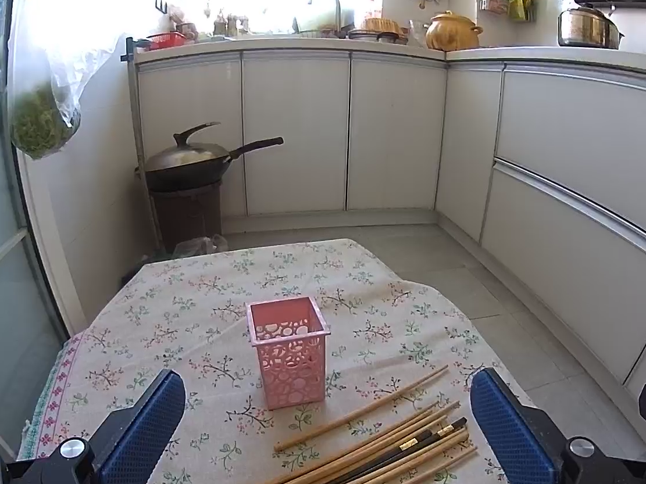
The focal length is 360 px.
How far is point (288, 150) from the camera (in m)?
1.31
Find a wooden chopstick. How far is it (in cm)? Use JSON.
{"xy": [373, 405], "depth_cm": 38.4}
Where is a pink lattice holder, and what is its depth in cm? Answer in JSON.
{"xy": [302, 342], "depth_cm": 34.5}
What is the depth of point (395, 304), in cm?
57.1
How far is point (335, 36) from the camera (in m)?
1.44
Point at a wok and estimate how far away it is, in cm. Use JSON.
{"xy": [199, 164], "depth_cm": 98.8}
